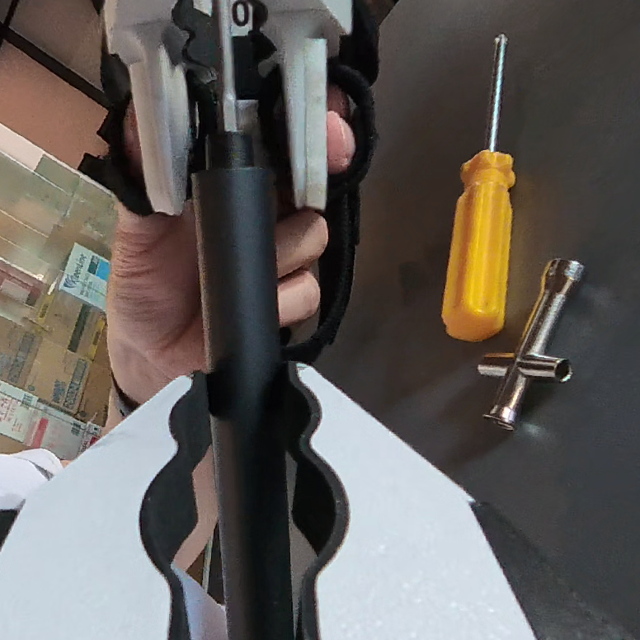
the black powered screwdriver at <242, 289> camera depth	5 inches.
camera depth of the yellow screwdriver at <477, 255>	8 inches.
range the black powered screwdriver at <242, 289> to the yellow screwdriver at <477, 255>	4 inches.
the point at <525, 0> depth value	12 inches.
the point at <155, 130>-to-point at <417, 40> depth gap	8 inches.
